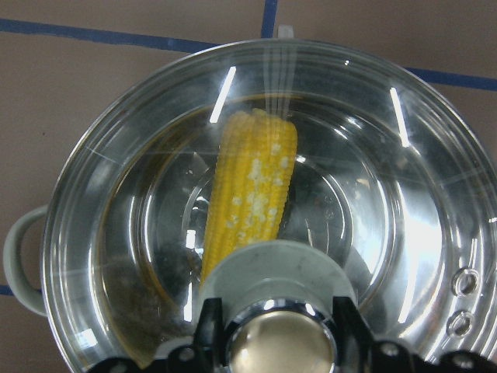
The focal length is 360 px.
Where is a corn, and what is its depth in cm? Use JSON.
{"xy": [258, 151], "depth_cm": 22.5}
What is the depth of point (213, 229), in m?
0.24
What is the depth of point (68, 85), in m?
0.31
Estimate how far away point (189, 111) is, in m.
0.20
